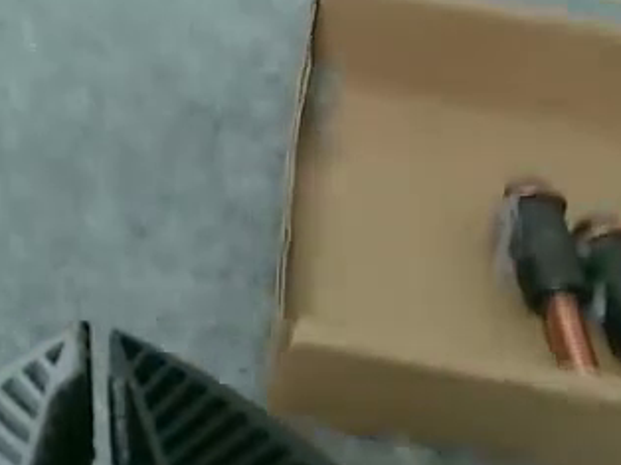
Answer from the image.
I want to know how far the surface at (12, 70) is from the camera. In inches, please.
12.0

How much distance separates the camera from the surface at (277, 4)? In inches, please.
14.3

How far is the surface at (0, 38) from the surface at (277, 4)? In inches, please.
4.5

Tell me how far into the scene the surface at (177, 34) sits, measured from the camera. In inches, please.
13.3

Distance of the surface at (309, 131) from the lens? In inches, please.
11.9

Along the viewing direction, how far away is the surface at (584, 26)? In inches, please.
12.1

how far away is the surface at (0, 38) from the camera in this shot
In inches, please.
12.4

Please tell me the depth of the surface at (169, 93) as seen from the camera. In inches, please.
12.3

